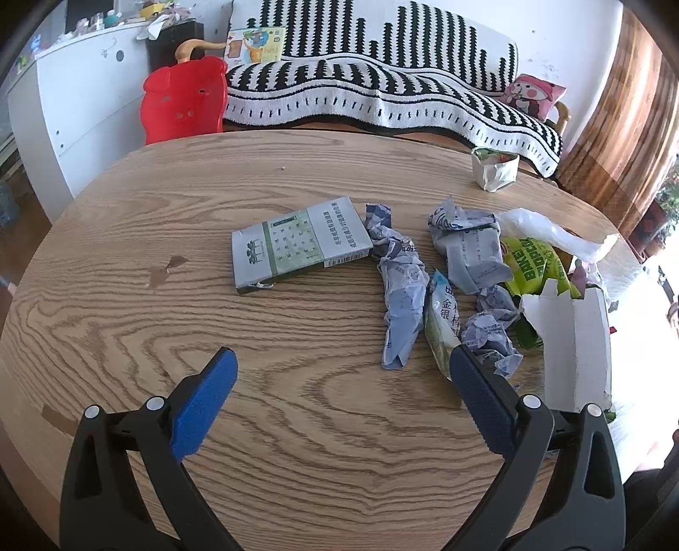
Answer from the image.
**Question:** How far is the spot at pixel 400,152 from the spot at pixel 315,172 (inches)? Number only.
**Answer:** 5.6

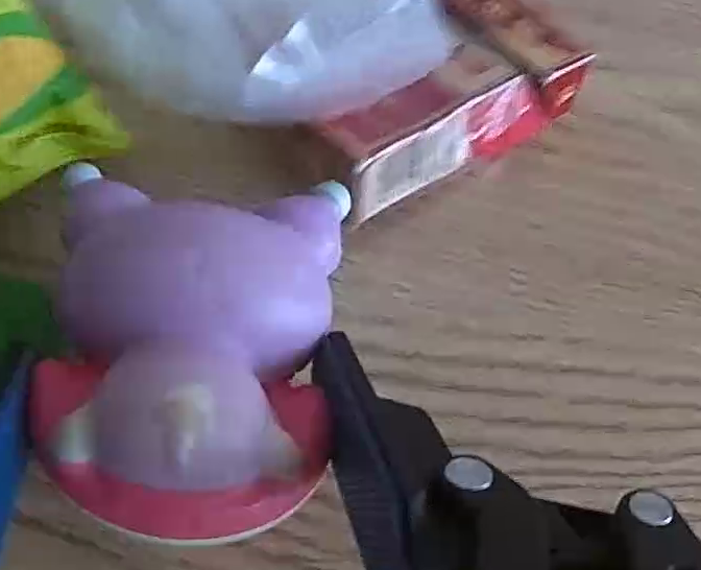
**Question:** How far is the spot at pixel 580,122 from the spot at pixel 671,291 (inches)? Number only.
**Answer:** 2.4

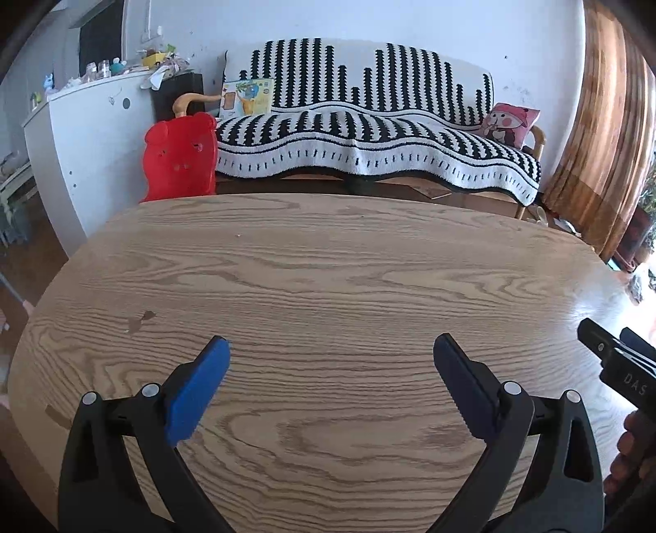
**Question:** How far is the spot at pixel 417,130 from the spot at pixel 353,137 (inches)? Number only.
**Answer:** 10.3

